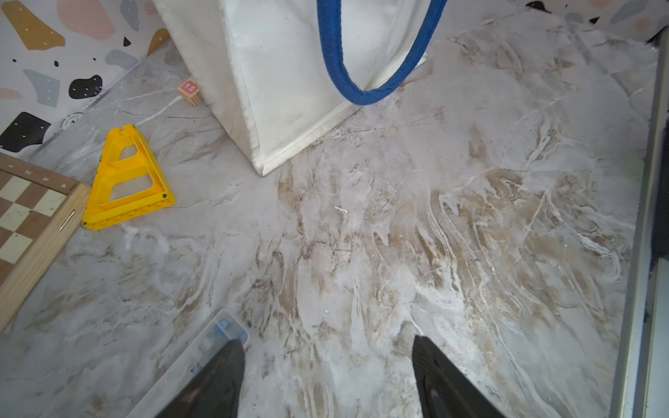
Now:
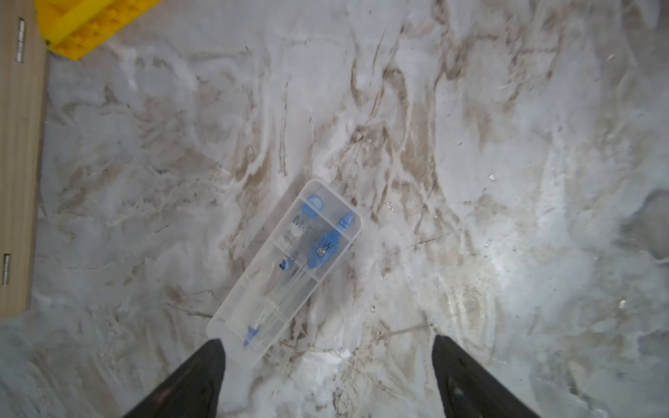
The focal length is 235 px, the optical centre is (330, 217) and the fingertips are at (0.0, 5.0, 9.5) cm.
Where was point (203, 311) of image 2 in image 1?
[118, 417]
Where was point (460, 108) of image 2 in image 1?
[309, 273]
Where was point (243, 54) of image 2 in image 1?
[200, 237]
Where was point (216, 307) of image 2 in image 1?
[129, 410]
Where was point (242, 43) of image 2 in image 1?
[201, 232]
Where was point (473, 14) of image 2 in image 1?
[314, 232]
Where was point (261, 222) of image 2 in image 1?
[186, 338]
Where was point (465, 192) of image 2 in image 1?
[312, 319]
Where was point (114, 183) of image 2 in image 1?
[85, 307]
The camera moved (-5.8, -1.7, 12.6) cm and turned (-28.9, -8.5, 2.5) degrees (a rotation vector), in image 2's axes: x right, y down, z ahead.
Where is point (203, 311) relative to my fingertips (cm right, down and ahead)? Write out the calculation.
Match in image 1: (118, 417)
Lens distortion: small, but non-square pixels can throw off triangulation
Depth by eye ~ 17.7 cm
Right of the camera ~ -9.5 cm
Down from the camera ~ 6.6 cm
From the fingertips = (right, down, depth) - fingertips = (-9.5, 6.6, 17.7) - (0.0, 5.0, 9.5) = (-9.5, 1.6, 8.2) cm
Would the fingertips close on that exact spot? no
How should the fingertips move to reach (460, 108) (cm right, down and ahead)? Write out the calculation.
Match in image 1: (309, 273)
Lens distortion: small
With the camera's turn undone = (309, 273) rotated by (28.9, 8.5, -2.5) degrees = (344, 152)
Parallax in x = 344 - 460 = -116 px
Pixels from centre = 344 - 330 = 14 px
Depth = (focal length * move right - pixels from centre * move ahead) / parallax = (235 * (-5.8) - 14 * 12.6) / (-116) = (-1363 - 176.4) / (-116) = -1539.4 / (-116) = 13.3 cm
Right of the camera ~ 7.3 cm
Down from the camera ~ -5.8 cm
From the fingertips = (right, down, depth) - fingertips = (7.3, -5.8, 13.3) - (0.0, 5.0, 9.5) = (7.3, -10.8, 3.8) cm
Would the fingertips close on that exact spot? no
